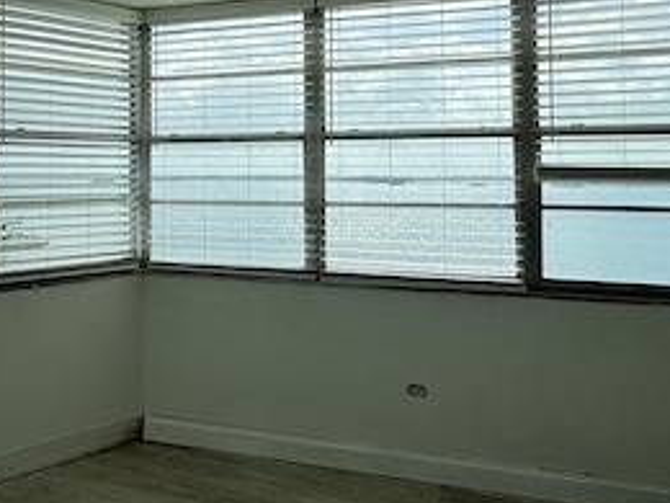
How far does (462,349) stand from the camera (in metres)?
4.49

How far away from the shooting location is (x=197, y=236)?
4892mm

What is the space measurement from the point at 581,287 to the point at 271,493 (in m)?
1.80

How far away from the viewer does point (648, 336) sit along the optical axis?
14.1ft

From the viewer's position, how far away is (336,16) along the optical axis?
15.0ft

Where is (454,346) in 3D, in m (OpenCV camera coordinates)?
(0.56, 0.46, 4.49)

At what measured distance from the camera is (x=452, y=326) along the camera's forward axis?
14.7ft

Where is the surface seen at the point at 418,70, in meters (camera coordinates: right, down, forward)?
(0.42, -0.97, 4.50)

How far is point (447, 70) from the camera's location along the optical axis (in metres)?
4.46

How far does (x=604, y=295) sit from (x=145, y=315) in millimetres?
2451

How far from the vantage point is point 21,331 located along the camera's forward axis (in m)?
4.16

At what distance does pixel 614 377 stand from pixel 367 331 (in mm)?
1151

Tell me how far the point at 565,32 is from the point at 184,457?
298cm

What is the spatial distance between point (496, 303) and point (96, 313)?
2129 mm

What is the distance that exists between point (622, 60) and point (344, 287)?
5.77 ft

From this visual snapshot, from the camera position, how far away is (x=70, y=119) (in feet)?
14.7

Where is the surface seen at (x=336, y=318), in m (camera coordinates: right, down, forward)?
(-0.03, 0.35, 4.63)

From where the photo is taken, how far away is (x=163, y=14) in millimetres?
4790
